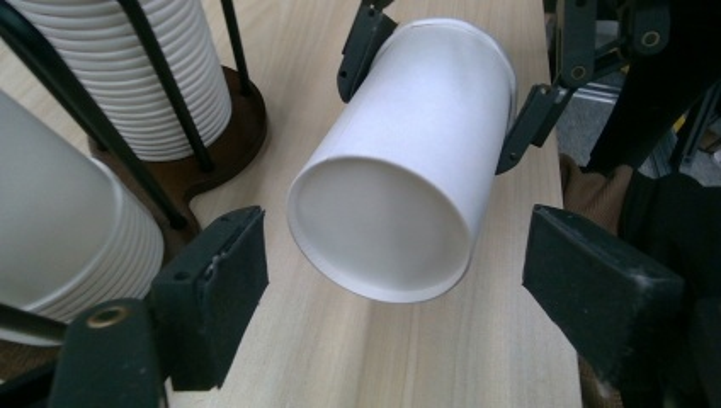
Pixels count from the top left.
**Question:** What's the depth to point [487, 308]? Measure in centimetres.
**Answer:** 19.8 centimetres

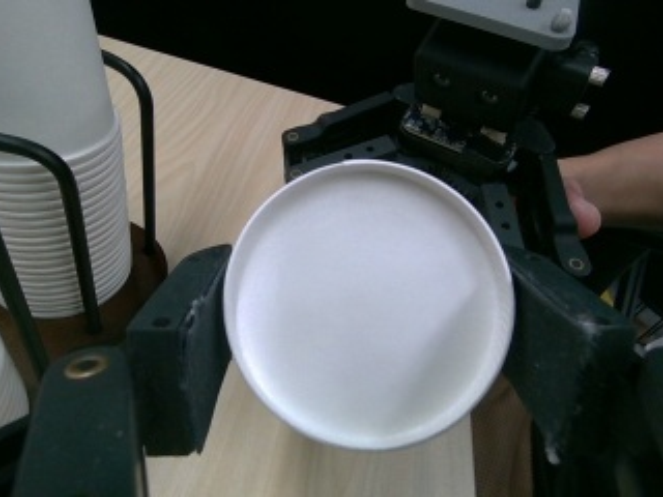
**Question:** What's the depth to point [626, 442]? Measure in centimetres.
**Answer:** 6.9 centimetres

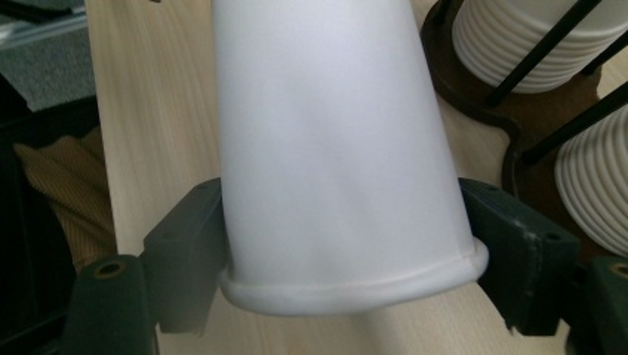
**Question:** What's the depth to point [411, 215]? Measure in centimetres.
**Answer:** 6.4 centimetres

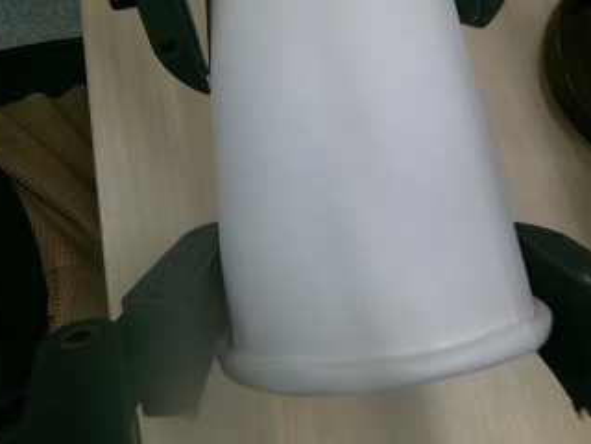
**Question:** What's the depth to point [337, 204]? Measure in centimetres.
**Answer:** 5.7 centimetres

